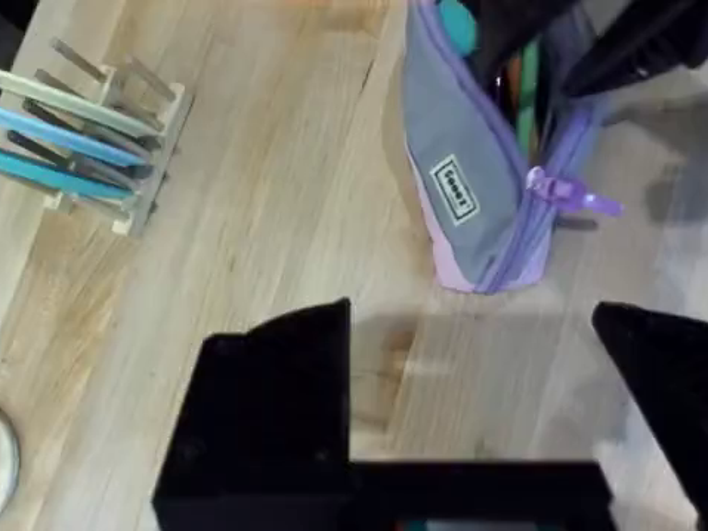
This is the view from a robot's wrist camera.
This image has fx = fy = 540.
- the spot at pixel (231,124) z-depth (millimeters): 427
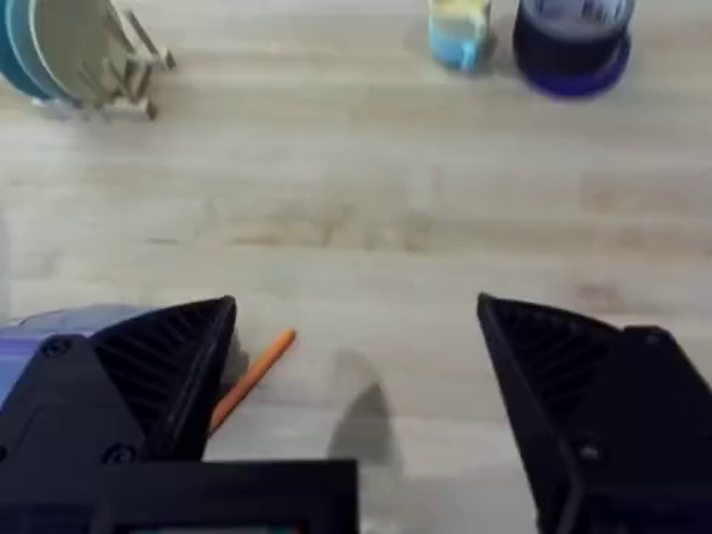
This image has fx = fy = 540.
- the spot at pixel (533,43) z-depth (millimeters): 472
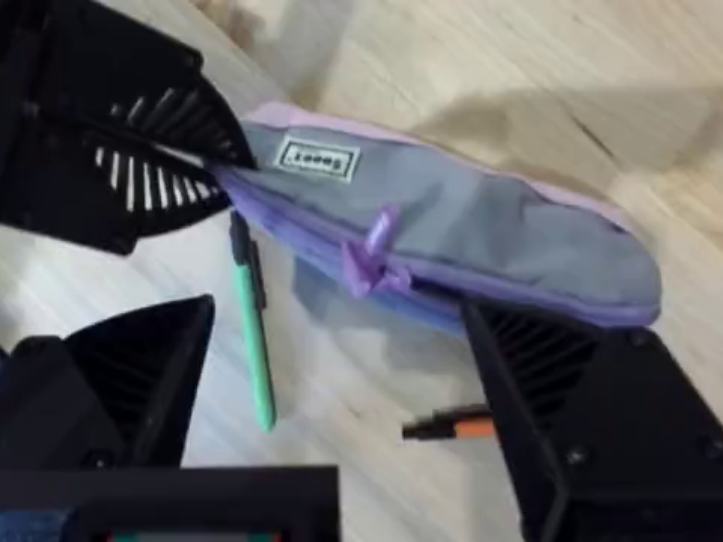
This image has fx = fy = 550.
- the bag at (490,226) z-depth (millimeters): 232
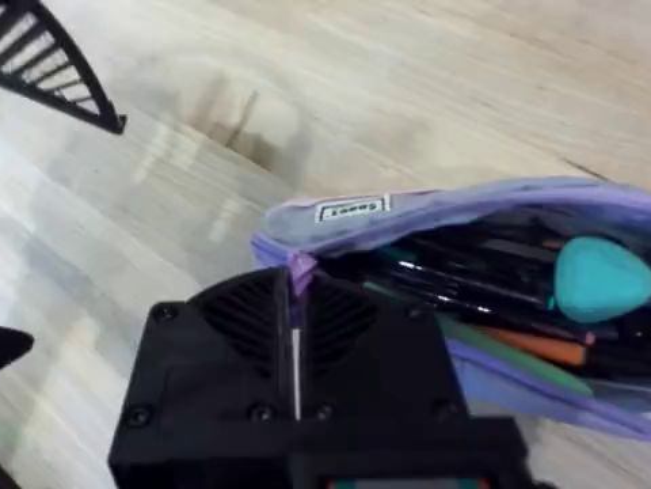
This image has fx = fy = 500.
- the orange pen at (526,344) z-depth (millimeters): 244
